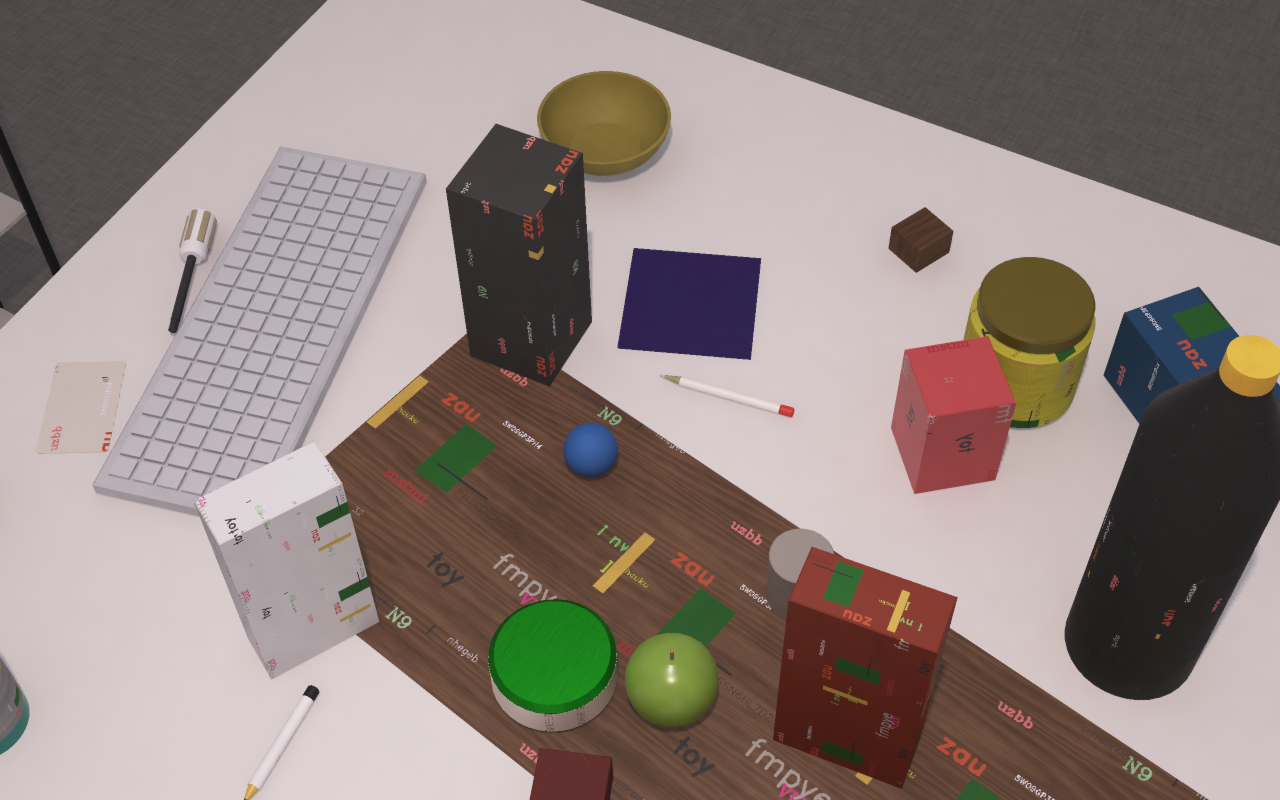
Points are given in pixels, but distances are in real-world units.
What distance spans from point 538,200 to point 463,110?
353mm

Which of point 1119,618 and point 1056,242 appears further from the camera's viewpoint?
point 1056,242

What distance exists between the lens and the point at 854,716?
1.050 meters

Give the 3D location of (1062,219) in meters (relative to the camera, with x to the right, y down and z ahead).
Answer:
(0.346, -0.148, 1.398)

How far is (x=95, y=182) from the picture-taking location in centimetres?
261.2

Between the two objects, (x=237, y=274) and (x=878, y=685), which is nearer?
(x=878, y=685)

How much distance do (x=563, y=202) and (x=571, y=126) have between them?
0.286m

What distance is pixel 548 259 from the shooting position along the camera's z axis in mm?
1202

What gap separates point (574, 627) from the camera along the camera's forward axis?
1133 millimetres

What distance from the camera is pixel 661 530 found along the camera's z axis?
4.003 feet

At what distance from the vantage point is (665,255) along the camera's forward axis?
1.377 m

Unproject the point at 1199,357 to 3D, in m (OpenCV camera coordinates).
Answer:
(0.398, -0.030, 1.213)

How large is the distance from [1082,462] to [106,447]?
2.369 feet

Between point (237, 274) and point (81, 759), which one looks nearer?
point (81, 759)

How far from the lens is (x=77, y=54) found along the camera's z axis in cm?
278.9

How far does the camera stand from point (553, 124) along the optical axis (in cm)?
144.5

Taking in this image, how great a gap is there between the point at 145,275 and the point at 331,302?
0.165 metres
